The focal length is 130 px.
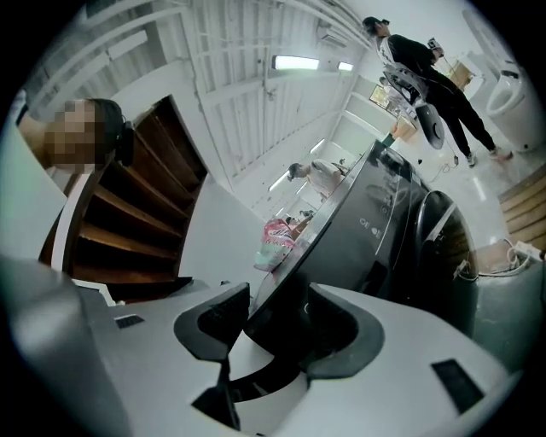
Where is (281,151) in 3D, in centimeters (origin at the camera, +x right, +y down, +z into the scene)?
(20.2, -193.2, 347.2)

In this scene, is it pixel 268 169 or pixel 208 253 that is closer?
pixel 208 253

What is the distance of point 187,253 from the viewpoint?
1.513 m

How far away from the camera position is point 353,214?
198 mm

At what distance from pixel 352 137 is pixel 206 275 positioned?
22.783 feet

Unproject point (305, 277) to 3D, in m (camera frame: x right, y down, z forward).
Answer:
(0.037, 0.072, 0.145)

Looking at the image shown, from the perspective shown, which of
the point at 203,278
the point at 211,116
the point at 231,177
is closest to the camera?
the point at 211,116

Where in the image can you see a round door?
[435, 230]

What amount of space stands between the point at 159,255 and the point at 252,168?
8.385 feet

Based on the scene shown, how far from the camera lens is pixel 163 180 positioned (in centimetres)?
113.2

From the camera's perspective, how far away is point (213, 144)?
1.518 meters

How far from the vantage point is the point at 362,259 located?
0.168 m

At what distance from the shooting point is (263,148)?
2844 millimetres

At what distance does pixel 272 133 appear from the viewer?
2739 millimetres

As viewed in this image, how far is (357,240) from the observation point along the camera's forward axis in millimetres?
180

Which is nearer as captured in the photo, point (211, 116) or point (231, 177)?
point (211, 116)

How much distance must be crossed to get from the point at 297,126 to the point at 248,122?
202.7cm

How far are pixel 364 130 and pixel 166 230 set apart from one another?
6.951 m
